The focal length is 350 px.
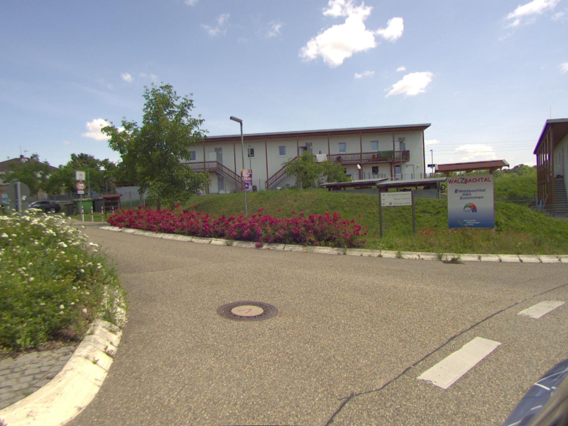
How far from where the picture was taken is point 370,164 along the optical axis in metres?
42.0

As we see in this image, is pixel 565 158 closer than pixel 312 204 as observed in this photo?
No

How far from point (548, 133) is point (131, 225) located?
111ft

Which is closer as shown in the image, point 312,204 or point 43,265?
point 43,265

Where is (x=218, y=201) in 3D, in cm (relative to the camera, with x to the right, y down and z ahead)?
(-361, -63, 1921)

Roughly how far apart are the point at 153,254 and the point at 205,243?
3.09 metres

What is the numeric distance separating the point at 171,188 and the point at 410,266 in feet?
51.0

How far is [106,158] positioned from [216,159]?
13142 mm

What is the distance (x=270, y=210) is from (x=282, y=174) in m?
28.8

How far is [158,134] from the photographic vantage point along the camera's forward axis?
18374mm

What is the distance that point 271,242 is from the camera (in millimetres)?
11784

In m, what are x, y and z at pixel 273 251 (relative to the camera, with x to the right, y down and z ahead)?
(-0.32, 1.13, 10.82)

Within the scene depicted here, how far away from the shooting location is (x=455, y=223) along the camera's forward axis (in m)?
12.5

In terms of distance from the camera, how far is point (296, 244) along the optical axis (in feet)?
37.4

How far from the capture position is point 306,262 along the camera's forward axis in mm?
8927

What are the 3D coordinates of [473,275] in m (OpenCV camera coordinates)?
(4.00, 1.27, 7.75)

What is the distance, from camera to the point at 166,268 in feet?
25.0

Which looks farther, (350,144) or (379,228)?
(350,144)

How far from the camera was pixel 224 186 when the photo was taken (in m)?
41.7

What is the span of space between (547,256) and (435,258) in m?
2.88

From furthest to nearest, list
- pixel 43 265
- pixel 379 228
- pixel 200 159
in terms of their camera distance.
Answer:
pixel 200 159 → pixel 379 228 → pixel 43 265

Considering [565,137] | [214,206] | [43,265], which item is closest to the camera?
[43,265]

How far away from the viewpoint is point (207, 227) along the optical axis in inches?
518
